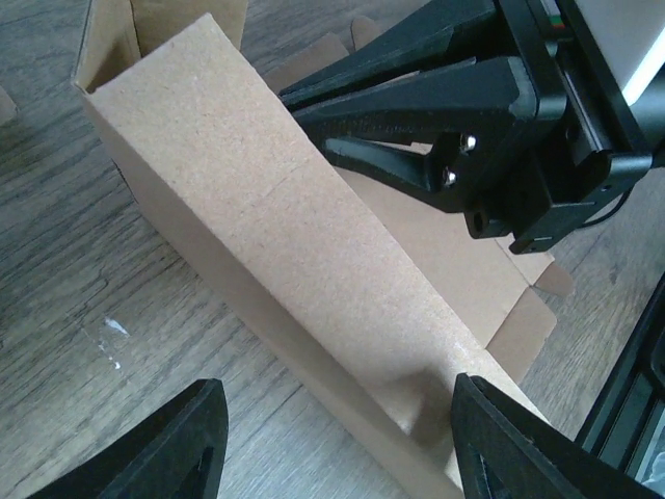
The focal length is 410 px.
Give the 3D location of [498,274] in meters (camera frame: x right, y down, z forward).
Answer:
(0.112, 0.015, 0.283)

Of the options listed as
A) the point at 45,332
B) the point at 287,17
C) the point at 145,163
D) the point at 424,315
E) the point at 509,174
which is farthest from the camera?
the point at 287,17

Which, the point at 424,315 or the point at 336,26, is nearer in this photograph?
the point at 424,315

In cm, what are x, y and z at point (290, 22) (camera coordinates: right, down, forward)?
(-2.8, -14.1, 24.7)

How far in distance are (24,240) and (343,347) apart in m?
0.162

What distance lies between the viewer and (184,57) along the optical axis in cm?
8.4

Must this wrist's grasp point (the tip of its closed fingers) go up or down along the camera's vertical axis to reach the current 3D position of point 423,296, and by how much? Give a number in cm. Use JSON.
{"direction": "up", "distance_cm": 2.4}

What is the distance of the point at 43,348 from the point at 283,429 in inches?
4.53

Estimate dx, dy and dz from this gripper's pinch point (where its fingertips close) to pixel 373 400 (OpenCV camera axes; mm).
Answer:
(8, 2, 5)

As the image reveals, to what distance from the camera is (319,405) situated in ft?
0.710

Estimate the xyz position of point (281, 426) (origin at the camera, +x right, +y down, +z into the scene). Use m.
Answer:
(-0.028, 0.088, 0.206)

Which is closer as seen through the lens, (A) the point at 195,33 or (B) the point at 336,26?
(A) the point at 195,33

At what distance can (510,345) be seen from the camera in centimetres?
27.7

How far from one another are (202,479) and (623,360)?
35.7 centimetres

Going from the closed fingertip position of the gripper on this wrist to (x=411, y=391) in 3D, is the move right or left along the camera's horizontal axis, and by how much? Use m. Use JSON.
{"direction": "right", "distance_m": 0.018}

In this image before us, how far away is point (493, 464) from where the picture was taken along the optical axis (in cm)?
7.3

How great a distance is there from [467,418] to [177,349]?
0.490 feet

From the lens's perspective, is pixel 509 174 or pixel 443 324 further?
pixel 509 174

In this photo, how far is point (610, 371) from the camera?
31.6cm

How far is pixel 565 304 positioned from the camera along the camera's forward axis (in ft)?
1.007

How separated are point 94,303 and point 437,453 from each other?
6.27 inches

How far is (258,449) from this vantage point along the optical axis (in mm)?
200

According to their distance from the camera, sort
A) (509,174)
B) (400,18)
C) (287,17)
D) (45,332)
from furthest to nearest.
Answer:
(400,18)
(287,17)
(45,332)
(509,174)

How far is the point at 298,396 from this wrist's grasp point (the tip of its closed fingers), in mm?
126

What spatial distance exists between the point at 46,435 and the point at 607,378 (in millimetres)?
363

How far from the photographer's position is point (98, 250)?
0.610 ft

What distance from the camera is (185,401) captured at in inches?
3.07
